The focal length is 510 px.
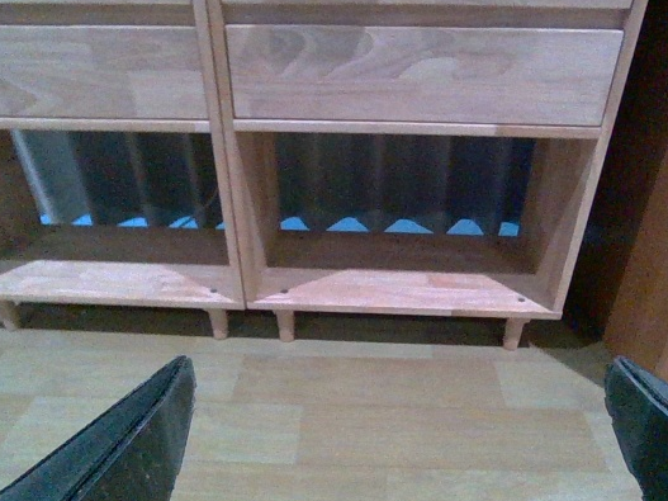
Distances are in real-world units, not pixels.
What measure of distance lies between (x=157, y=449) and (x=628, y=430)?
8.5 centimetres

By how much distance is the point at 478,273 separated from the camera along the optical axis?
3.207 feet

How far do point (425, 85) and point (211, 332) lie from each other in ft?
1.946

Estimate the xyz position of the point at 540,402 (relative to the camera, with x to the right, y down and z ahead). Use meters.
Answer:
(0.346, 0.255, 0.822)

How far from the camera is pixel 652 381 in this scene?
0.282 ft

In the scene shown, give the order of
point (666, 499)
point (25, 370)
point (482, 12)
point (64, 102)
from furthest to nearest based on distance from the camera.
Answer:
point (25, 370), point (64, 102), point (482, 12), point (666, 499)

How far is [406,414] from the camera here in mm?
818

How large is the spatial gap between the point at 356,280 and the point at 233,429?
0.348 meters

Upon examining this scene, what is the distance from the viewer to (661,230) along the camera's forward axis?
770 millimetres

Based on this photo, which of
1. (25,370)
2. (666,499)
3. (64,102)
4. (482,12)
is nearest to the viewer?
(666,499)

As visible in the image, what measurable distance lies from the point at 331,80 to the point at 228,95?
15.2 centimetres

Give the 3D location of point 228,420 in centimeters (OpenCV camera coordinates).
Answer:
(-16.9, 27.4, 81.2)

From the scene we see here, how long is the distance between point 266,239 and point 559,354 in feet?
1.937

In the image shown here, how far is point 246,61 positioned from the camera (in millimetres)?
712

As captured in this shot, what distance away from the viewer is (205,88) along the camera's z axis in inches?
28.82

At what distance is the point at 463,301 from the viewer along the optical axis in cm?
92.1

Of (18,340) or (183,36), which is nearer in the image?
(183,36)

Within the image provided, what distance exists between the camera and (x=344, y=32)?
26.50 inches

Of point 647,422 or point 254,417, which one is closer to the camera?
point 647,422

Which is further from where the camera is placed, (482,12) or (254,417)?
(254,417)

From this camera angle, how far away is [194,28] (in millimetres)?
690

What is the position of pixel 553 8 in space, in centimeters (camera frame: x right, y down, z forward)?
(27.8, -30.8, 63.2)

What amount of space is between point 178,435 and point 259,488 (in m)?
0.696
